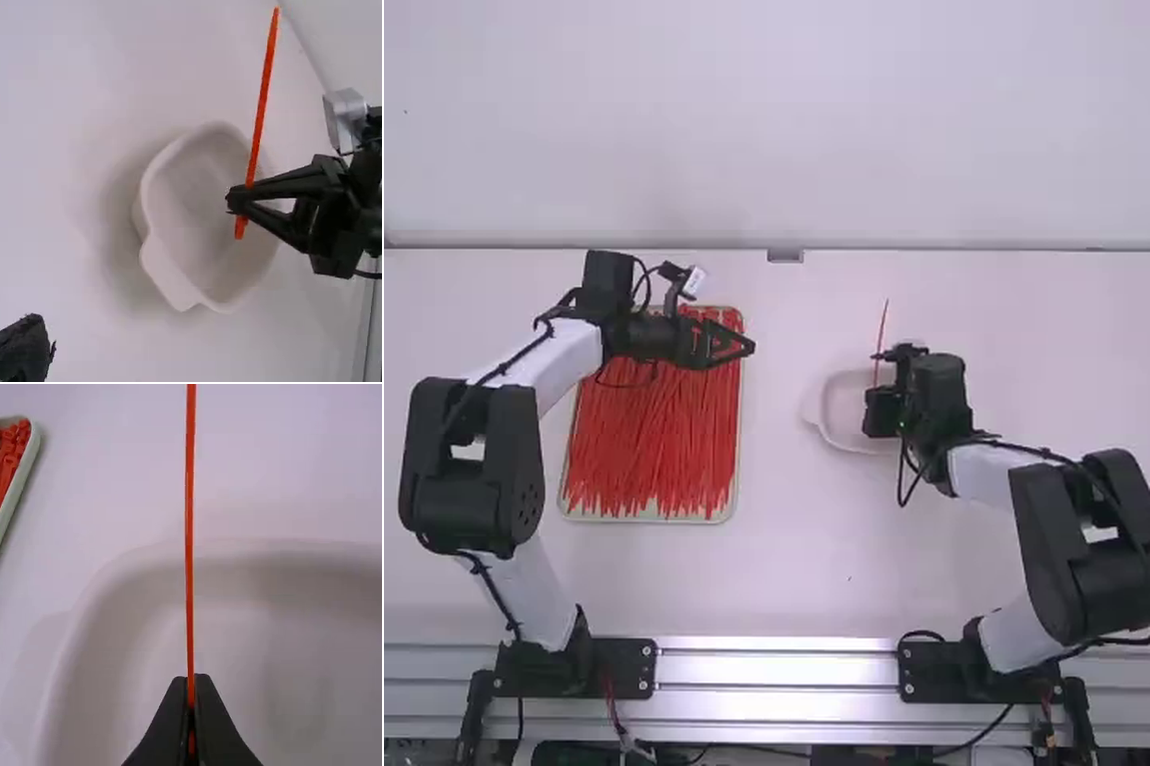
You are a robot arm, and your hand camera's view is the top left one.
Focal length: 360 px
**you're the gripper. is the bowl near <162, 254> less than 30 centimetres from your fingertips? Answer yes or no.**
yes

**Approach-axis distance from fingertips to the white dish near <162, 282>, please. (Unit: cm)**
It's 12.8 centimetres.

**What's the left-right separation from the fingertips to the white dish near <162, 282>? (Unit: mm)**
Probably 42 millimetres left.

